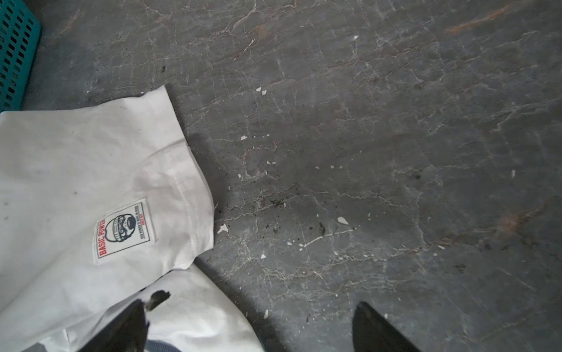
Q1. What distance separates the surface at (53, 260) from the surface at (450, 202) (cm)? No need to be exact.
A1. They're about 34cm apart.

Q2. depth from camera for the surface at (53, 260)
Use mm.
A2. Its depth is about 173mm.

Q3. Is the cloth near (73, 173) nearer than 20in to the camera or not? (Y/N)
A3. Y

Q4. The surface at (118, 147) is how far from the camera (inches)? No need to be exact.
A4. The camera is 9in from the surface at (118, 147).

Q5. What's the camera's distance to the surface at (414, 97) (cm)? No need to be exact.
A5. That's 23cm.

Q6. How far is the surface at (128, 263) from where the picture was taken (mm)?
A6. Its depth is about 177mm.

